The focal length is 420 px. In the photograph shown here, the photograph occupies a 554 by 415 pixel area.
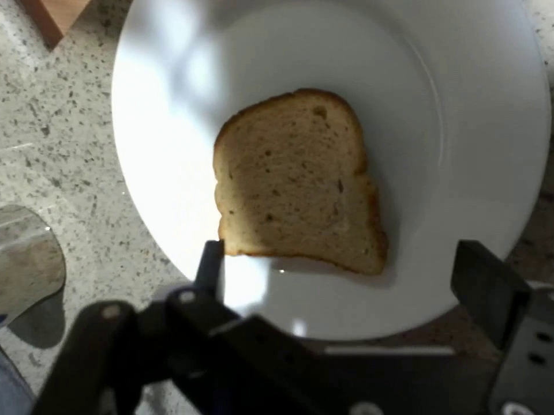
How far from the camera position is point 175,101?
9.24 inches

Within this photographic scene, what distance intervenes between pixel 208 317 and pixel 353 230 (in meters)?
0.115

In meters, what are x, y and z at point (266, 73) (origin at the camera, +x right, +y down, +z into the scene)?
(-0.006, -0.068, 0.215)

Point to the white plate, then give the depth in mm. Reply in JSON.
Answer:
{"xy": [492, 132], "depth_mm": 182}

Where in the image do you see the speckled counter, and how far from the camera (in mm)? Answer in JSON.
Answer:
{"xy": [77, 144], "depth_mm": 293}

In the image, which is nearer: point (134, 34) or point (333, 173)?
point (333, 173)

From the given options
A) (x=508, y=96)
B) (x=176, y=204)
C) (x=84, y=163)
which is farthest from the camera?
(x=84, y=163)

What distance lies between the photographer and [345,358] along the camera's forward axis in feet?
0.307

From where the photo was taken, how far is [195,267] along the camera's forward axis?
26.5cm

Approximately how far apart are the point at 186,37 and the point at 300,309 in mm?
161

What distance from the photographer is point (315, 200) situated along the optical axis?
20.6 cm

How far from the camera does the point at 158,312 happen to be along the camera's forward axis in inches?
4.49

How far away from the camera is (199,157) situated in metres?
0.244

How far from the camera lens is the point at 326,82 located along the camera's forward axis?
206 mm

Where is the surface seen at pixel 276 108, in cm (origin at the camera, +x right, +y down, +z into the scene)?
(-0.1, -4.7, 20.2)

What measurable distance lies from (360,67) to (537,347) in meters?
0.143

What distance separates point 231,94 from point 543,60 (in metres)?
0.139

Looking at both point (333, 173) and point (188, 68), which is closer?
point (333, 173)

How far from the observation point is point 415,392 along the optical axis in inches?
3.36
